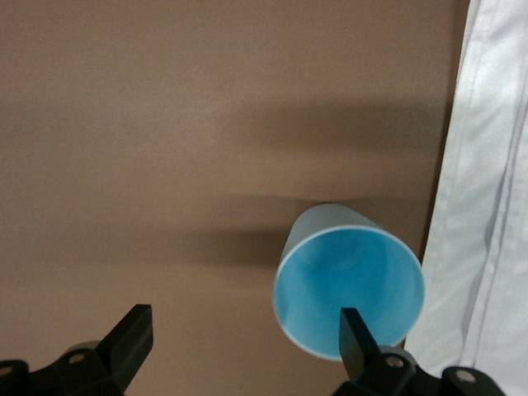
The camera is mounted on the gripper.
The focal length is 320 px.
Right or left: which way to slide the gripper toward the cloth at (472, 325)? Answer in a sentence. From the hand's current position, the cloth at (472, 325) is to the right.
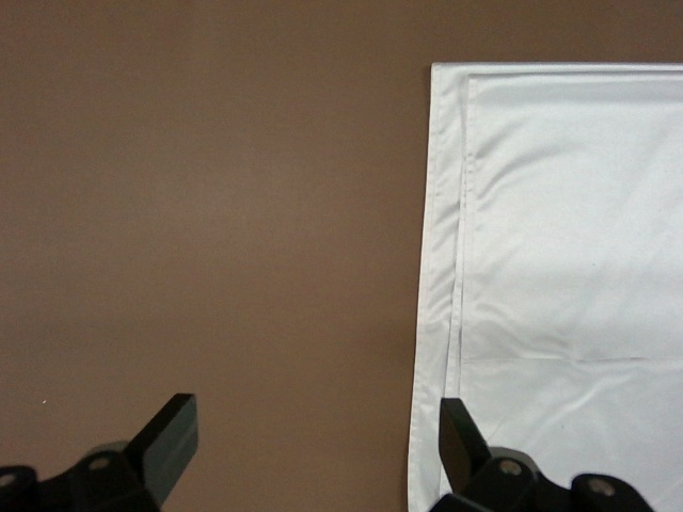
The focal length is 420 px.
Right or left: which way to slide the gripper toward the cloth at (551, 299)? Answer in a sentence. From the hand's current position, the cloth at (551, 299) is to the right.
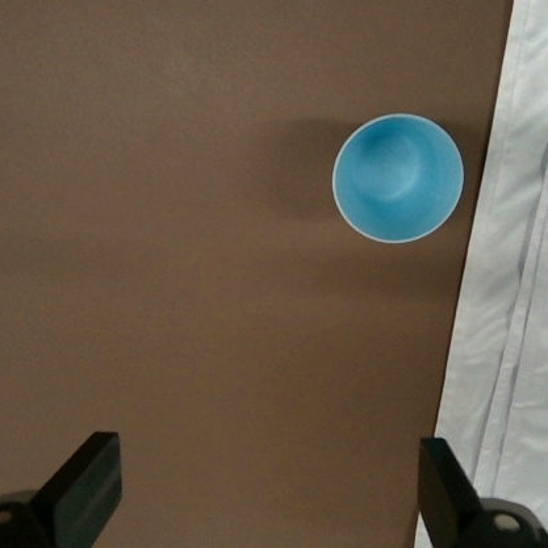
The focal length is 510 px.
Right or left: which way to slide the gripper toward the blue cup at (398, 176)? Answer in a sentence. From the hand's current position, the blue cup at (398, 176) is to the right.
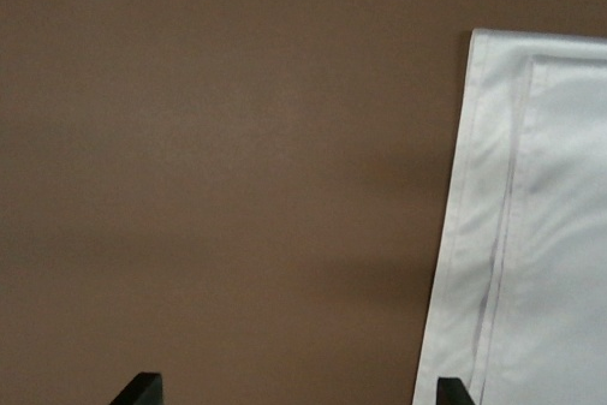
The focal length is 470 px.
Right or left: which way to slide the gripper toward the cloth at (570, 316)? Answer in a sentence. From the hand's current position, the cloth at (570, 316) is to the right.
